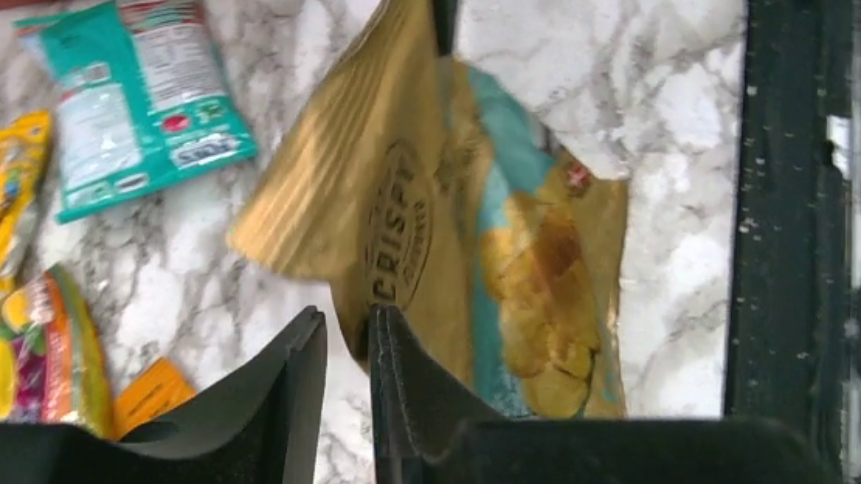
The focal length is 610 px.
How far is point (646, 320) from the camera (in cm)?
36.4
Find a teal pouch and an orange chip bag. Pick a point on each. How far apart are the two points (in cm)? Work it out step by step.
Teal pouch: at (148, 120), depth ≈ 40.2 cm
Orange chip bag: at (20, 360), depth ≈ 37.2 cm
Gap in the image plane ≈ 16.8 cm
Depth gap = 40.2 - 37.2 = 3.0 cm
Total distance = √(gap in the image plane² + depth gap²) = √(16.8² + 3.0²) = 17.1 cm
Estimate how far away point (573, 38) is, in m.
0.41
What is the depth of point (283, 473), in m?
0.08
